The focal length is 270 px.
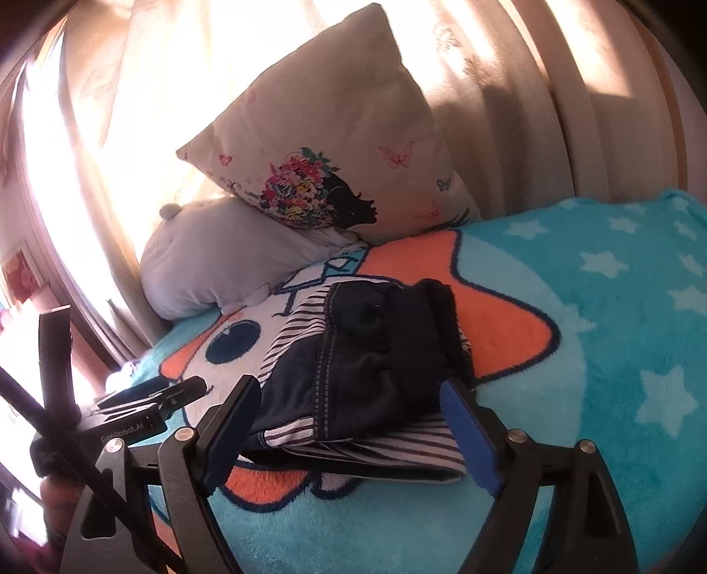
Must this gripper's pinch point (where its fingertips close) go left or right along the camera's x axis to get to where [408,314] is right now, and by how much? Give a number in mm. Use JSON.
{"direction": "right", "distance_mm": 35}

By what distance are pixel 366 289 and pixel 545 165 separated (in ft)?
1.147

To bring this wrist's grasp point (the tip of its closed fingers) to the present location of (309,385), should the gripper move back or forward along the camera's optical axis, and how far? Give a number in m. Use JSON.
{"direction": "forward", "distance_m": 0.022}

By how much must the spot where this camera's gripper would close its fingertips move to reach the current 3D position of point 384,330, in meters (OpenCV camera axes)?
(0.021, -0.020, 0.042)

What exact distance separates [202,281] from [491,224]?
0.448 meters

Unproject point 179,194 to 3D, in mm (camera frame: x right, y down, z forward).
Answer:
(-357, -231, 456)

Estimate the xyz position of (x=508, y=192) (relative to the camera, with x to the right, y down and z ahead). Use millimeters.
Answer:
(242, -170, 337)

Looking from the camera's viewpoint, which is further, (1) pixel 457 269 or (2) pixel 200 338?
(2) pixel 200 338

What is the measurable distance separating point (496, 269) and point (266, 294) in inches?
13.05

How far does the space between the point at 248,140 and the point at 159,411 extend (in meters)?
0.316

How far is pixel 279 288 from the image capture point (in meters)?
0.423

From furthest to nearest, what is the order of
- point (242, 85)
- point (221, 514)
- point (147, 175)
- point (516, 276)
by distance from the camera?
point (147, 175) > point (242, 85) > point (516, 276) > point (221, 514)

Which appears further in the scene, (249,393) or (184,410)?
(184,410)

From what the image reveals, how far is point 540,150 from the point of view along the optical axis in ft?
0.897

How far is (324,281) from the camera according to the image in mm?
372

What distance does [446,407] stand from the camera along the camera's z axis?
0.101 m

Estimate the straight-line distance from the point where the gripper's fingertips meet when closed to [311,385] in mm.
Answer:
33

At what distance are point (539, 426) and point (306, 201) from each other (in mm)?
353

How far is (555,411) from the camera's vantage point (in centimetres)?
11.9

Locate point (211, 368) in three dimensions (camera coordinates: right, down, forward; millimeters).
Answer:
(-177, 82, 310)

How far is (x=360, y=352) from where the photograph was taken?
0.544ft

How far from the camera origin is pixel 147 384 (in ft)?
0.726

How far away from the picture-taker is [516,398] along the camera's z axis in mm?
140

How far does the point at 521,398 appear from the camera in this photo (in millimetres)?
138

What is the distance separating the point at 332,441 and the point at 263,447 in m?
0.052

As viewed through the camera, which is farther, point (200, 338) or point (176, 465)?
point (200, 338)

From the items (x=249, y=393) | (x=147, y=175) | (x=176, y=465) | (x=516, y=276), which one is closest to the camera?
(x=176, y=465)
